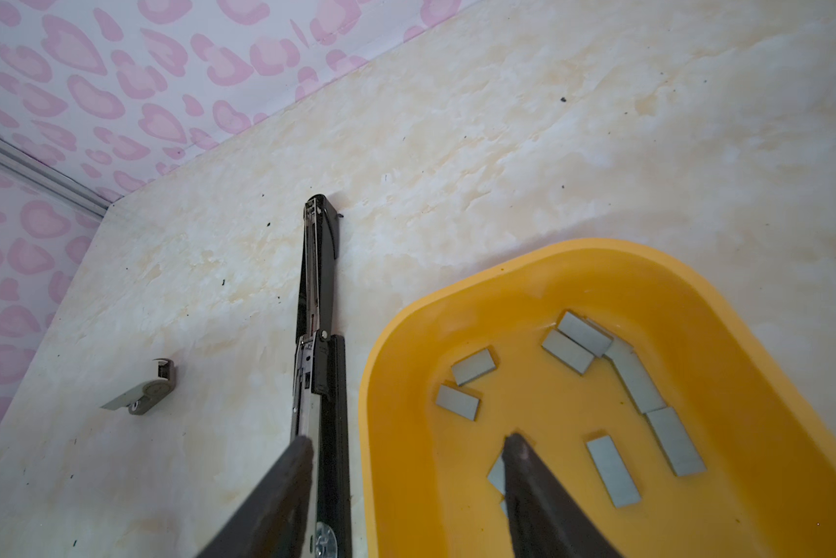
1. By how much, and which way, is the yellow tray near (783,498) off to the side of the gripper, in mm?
Right: 142 mm.
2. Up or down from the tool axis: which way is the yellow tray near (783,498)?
Down.
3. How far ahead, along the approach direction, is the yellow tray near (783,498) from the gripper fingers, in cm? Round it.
1 cm.
